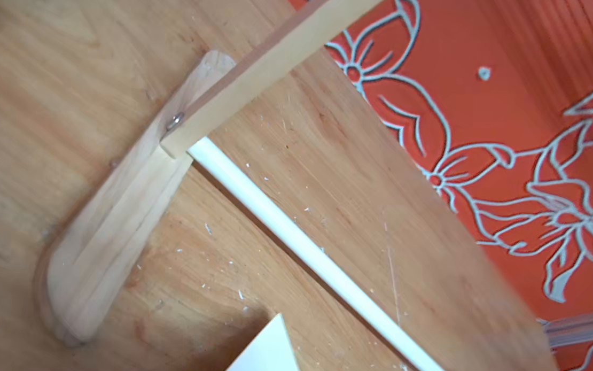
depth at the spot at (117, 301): 13.9 cm
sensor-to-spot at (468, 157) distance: 63.4 cm
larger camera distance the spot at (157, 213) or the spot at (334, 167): the spot at (334, 167)
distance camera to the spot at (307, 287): 24.9 cm
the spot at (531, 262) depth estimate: 74.8 cm
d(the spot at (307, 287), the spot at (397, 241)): 19.3 cm
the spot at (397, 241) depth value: 41.4 cm
